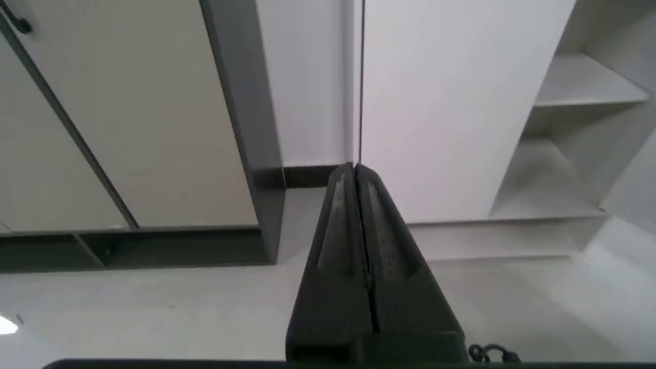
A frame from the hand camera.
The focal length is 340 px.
- the depth at pixel 571,164? No need to be exact. Tell me briefly.
- About 66 centimetres.
- Is pixel 494,302 at less than 30 centimetres from the camera? (Y/N)
- N
- At what distance from the camera does pixel 534,212 appear? No need to be exact. Tell me briefly.
- Roughly 59 centimetres from the viewpoint.
- From this vantage point, how far off is pixel 223,200? No need to be exact. Answer in a sentence.
- Its depth is about 56 centimetres.
- Estimate the real-world distance between pixel 223,200 and pixel 15,222. No need to be exact. Tell me briefly.
- 38 centimetres
- Range to pixel 15,222? No need to be exact. Answer in a sentence.
- It's 59 centimetres away.
- Please estimate how far pixel 571,164 lies from pixel 277,321. No need to be exact. Tell me briefly.
- Close to 64 centimetres.
